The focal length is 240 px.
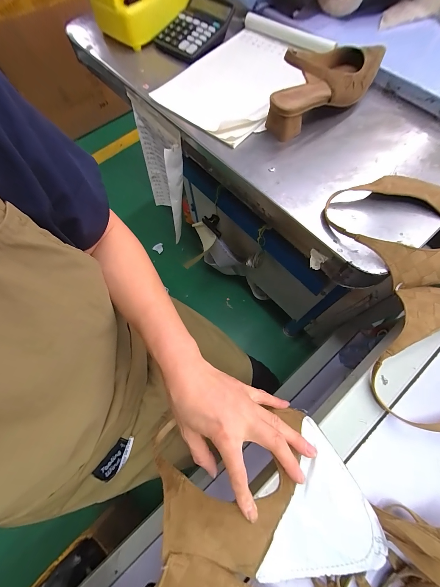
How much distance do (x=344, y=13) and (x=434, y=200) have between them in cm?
44.9

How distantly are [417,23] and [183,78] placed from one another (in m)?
0.619

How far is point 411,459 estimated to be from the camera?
0.249 metres

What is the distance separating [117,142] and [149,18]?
135.0cm

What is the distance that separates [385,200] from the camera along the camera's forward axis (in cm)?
33.5

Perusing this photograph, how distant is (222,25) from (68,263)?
2.012 feet

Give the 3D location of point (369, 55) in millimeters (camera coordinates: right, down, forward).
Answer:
(250, -397, 398)

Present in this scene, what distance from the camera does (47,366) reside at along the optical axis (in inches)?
8.03

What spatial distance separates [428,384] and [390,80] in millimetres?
529

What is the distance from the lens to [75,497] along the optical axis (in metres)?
0.333

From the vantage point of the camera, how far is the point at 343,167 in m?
0.369

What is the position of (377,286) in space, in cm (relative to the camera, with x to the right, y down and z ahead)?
(31.3, -1.3, 47.5)

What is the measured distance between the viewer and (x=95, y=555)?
71.7 centimetres

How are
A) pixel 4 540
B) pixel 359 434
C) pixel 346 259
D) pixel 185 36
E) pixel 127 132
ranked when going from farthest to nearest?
1. pixel 127 132
2. pixel 4 540
3. pixel 185 36
4. pixel 346 259
5. pixel 359 434

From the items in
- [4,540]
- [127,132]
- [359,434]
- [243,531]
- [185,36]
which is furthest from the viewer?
[127,132]

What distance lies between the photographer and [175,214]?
2.010 ft

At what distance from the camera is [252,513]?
0.748 feet

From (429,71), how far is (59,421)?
1.030m

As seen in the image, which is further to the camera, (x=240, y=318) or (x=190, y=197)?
(x=240, y=318)

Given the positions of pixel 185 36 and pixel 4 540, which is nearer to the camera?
pixel 185 36

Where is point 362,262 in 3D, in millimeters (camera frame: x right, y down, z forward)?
(188, -41, 315)

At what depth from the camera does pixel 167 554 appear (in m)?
0.231

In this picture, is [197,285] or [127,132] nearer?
[197,285]
